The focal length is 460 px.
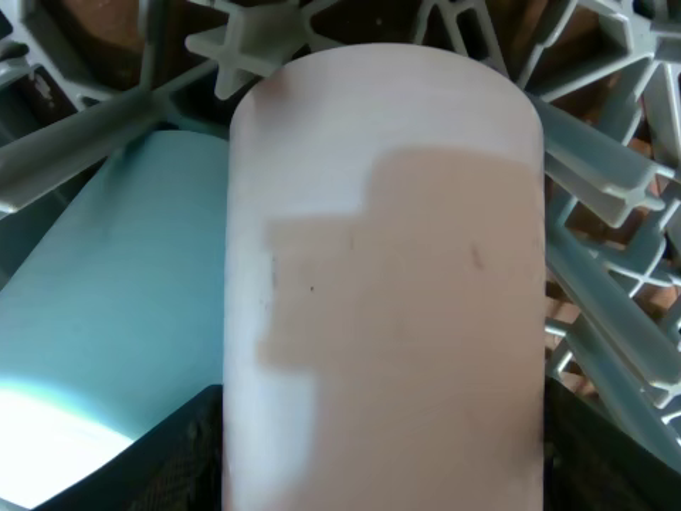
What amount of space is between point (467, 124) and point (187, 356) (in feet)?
0.223

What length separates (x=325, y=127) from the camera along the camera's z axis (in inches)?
2.98

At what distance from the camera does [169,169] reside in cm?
12.2

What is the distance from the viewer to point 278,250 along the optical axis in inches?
2.98

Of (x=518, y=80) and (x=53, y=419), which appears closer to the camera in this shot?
(x=53, y=419)

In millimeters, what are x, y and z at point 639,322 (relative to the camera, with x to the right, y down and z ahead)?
(77, 17, 113)

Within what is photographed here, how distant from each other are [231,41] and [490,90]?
0.043m

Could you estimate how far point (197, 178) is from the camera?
0.395ft

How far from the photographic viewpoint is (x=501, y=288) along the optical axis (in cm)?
7.5

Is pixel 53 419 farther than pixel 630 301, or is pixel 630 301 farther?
pixel 630 301

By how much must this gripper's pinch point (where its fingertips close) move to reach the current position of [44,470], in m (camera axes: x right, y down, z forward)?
(-0.065, 0.009, 0.001)

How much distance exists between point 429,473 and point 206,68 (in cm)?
12.8

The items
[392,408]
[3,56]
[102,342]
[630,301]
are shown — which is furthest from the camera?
[3,56]

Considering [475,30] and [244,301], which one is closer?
[244,301]

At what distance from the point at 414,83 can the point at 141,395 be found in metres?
0.074

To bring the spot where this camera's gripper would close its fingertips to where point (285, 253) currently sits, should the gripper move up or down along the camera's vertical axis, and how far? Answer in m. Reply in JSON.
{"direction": "up", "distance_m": 0.035}

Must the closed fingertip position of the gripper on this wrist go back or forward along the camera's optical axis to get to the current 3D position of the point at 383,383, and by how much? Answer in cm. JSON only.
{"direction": "back", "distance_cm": 2.7}

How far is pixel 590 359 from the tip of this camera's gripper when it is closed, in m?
0.123

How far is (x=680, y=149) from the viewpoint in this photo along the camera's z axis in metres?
0.149

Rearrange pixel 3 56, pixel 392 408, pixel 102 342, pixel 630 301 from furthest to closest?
pixel 3 56
pixel 630 301
pixel 102 342
pixel 392 408

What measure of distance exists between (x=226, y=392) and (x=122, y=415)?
0.062 feet

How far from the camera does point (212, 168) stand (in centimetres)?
12.4

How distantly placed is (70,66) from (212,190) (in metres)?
0.074

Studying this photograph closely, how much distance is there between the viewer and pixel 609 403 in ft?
0.524

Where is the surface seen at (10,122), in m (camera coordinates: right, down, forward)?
(-0.106, -0.043, 0.154)

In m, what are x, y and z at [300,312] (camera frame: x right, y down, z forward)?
(-0.006, 0.009, 0.072)

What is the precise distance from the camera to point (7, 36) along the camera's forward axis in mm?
141
